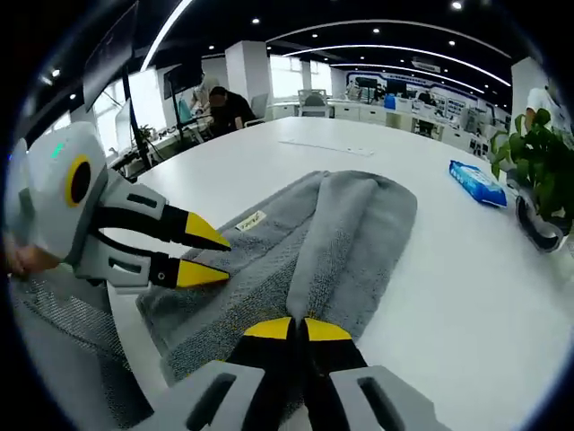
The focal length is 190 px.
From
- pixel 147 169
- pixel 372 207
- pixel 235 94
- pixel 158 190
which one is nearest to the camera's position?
pixel 372 207

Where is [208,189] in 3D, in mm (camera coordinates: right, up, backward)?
(-170, 77, -342)

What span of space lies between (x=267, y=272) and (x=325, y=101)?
114.49 inches

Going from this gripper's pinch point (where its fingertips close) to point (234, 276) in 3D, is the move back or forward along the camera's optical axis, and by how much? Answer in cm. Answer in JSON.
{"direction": "forward", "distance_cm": 2.7}

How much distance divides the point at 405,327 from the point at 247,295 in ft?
0.432

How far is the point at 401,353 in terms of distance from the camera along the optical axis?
106mm

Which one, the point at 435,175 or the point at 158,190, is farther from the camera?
the point at 158,190

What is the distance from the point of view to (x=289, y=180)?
1.088 ft

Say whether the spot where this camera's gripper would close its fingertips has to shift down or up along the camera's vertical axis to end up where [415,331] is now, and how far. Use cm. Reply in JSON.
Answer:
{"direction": "down", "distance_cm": 3.0}

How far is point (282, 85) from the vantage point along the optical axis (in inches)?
164.58

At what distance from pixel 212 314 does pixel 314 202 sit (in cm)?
17.3

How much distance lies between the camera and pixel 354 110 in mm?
2210

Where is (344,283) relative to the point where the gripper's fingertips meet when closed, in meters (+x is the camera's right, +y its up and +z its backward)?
(0.028, 0.013, -0.012)

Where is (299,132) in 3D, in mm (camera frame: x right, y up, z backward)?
(19, 380, -678)

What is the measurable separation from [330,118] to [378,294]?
296.9 centimetres

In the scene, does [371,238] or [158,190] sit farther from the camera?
[158,190]

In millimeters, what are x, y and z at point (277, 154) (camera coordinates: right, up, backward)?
(-43, 192, -464)

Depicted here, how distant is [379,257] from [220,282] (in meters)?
0.143

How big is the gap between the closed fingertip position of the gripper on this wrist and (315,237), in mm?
62

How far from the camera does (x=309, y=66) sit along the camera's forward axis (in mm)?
4397

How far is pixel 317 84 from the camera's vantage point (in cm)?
502.2

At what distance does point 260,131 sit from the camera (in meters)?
0.789

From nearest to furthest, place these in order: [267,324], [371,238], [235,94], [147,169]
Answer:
[267,324], [371,238], [147,169], [235,94]

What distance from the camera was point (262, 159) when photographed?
0.445 meters

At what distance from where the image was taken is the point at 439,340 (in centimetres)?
10.3

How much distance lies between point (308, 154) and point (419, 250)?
35.3 cm

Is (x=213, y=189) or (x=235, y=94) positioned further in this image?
(x=235, y=94)
